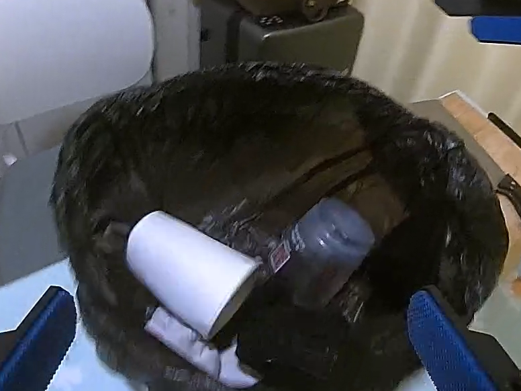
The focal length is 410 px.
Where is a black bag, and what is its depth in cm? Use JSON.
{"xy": [239, 148], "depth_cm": 35.3}
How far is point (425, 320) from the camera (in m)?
0.098
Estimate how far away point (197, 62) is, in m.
1.183
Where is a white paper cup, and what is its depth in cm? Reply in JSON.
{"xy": [194, 275], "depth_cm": 28.5}
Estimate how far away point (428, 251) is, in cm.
24.6
